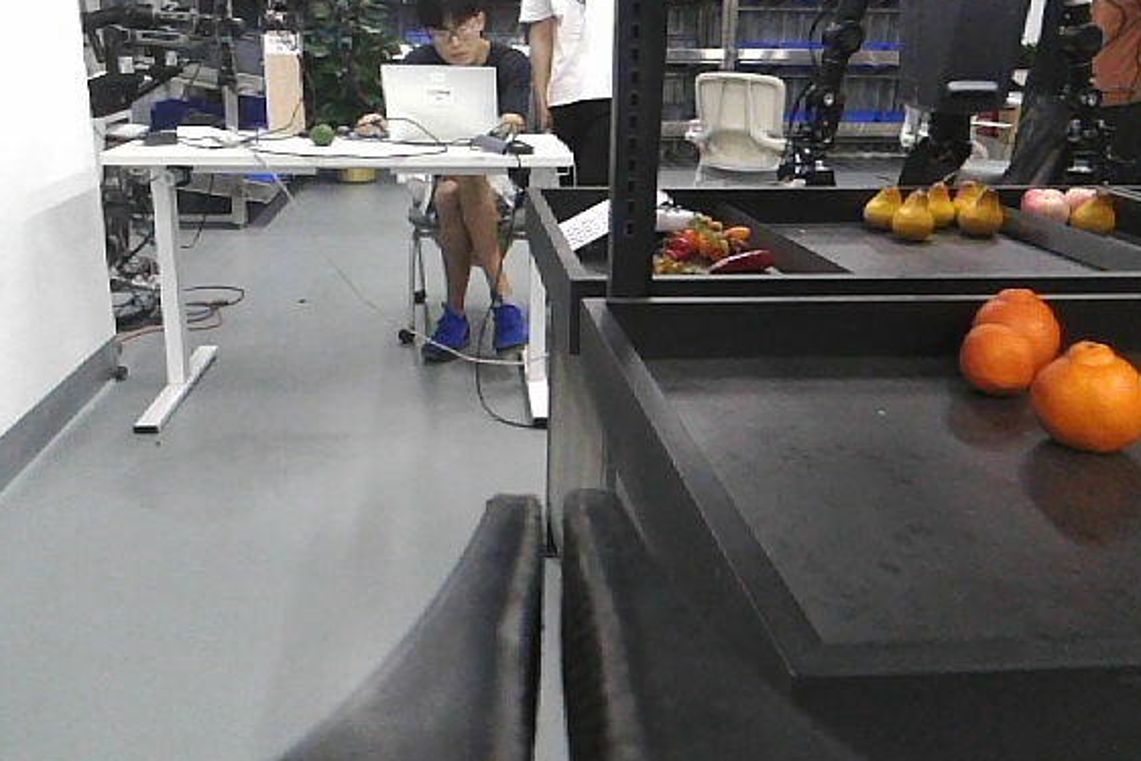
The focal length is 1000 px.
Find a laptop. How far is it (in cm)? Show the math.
Position in the image: (440, 102)
Opposite edges: (385, 103), (497, 103)
Apparent size = 497 - 385 = 112 px
Physical size: about 31.5 cm
Distance from the camera = focal length * physical size / apparent size = 1000 * 31.5 / 112 = 281.2 cm
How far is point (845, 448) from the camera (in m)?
0.929
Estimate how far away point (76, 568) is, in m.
2.041
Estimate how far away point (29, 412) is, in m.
2.529
